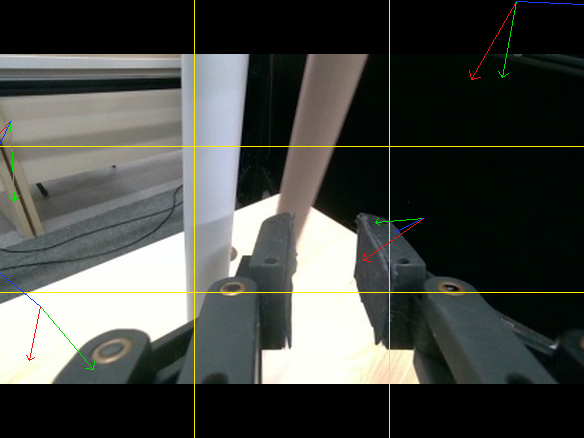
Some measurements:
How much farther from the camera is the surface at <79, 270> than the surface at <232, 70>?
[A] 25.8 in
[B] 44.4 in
[B] 44.4 in
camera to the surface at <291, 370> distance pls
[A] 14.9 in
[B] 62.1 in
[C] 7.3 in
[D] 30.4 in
[A] 14.9 in
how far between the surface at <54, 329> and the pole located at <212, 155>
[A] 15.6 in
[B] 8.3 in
[A] 15.6 in
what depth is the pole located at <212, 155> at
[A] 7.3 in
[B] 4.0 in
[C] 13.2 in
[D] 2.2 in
[B] 4.0 in
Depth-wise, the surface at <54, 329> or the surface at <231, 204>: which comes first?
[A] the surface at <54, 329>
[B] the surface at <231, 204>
[B] the surface at <231, 204>
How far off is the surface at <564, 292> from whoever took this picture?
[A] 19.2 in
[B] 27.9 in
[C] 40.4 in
[C] 40.4 in
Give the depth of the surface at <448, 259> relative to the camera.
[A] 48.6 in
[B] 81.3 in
[A] 48.6 in
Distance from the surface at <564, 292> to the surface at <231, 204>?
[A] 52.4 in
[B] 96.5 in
[A] 52.4 in
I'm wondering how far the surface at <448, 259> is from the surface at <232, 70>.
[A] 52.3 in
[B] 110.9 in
[A] 52.3 in
